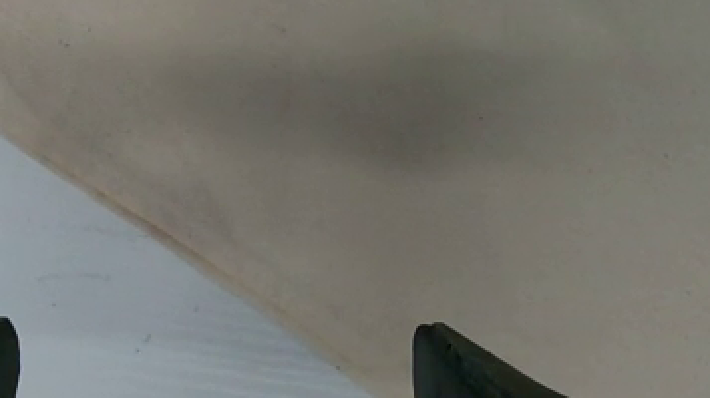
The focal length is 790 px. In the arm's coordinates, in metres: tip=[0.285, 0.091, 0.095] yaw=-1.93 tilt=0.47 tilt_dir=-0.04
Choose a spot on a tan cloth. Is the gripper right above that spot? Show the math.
Tan cloth: at (500, 50)
Where the gripper would land: (274, 188)
Gap right in the image ≈ 0.056 m
Gap up in the image ≈ 0.040 m
Image right, in the arm's axes = (cos(yaw), sin(yaw)) = (cos(-1.93), sin(-1.93)) = (-0.352, -0.936)
Image up, in the arm's axes = (-sin(yaw), cos(yaw)) = (0.936, -0.352)
Move = gap right × image right + gap up × image up = 0.056 × (-0.352, -0.936) + 0.040 × (0.936, -0.352) = (0.018, -0.066) m
Target = tip + move = (0.285, 0.091) + (0.018, -0.066) = (0.303, 0.025) m
Length of the move = √(0.018² + (-0.066)²) = 0.068 m
Lined up (within 0.02 m)? 0.068 ≥ 0.02, so no
